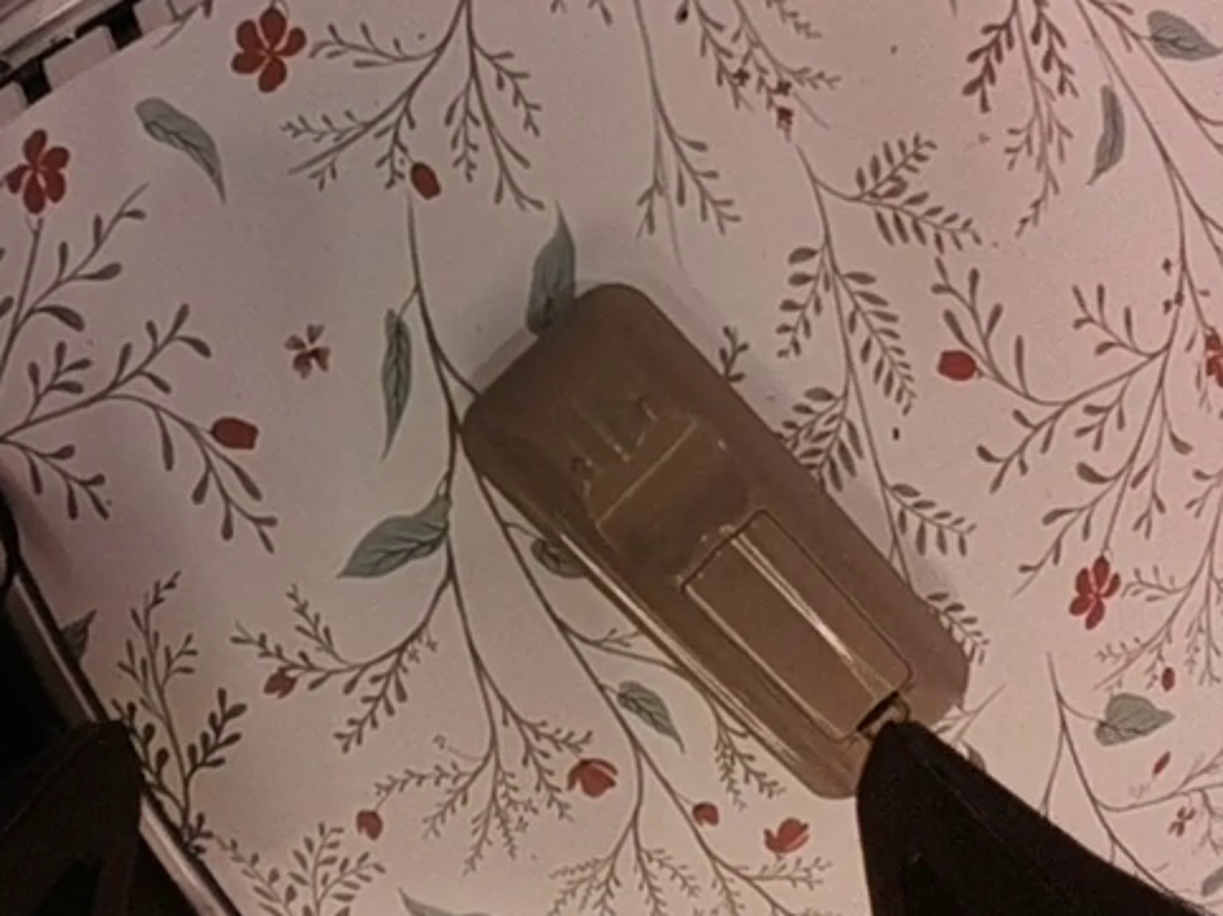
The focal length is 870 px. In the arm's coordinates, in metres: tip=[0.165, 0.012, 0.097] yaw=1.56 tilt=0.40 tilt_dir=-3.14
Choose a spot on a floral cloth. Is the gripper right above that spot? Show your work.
Floral cloth: at (896, 57)
Spot straight below the gripper: (503, 566)
Gap right in the picture ≈ 0.092 m
Gap up in the picture ≈ 0.118 m
Picture right, in the arm's axes = (cos(yaw), sin(yaw)) = (cos(1.56), sin(1.56)) = (0.011, 1.000)
Picture up, in the arm's axes = (-sin(yaw), cos(yaw)) = (-1.000, 0.011)
Move = gap right × picture right + gap up × picture up = 0.092 × (0.011, 1.000) + 0.118 × (-1.000, 0.011) = (-0.117, 0.093) m
Target = tip + move = (0.165, 0.012) + (-0.117, 0.093) = (0.048, 0.105) m
Length of the move = √((-0.117)² + 0.093²) = 0.149 m
Lined up (within 0.02 m)? 0.149 ≥ 0.02, so no
